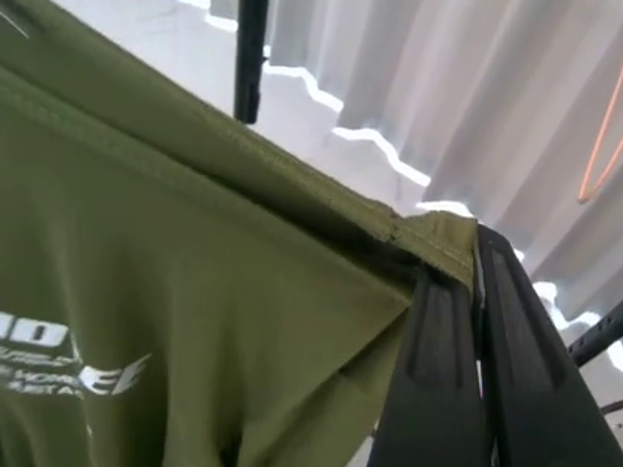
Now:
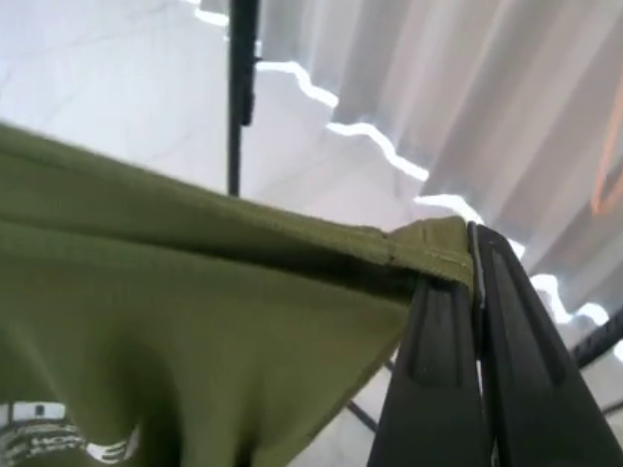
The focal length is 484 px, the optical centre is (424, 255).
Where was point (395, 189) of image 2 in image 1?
[396, 193]
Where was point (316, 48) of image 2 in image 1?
[325, 52]
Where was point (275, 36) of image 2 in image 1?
[285, 40]
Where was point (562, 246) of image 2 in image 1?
[561, 254]
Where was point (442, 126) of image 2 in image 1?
[445, 133]
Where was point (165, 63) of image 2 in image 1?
[174, 64]
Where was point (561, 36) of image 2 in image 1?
[563, 46]
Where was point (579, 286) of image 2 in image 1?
[577, 294]
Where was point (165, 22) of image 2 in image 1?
[176, 25]
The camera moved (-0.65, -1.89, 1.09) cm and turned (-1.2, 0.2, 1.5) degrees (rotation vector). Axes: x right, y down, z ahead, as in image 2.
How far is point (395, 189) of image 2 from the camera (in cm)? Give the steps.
Match in image 1: (396, 193)
Lens distortion: small
Without the rotation = (396, 193) rotated by (1.2, -0.2, -1.5) degrees = (392, 183)
Shift in y = 183 − 189 = -6 px, too small to triangulate
Estimated depth ≈ 157.4 cm
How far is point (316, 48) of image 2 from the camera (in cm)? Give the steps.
Match in image 1: (325, 52)
Lens distortion: small
Without the rotation = (325, 52) rotated by (1.2, -0.2, -1.5) degrees = (317, 43)
Shift in y = 43 − 48 = -5 px, too small to triangulate
Estimated depth ≈ 165.4 cm
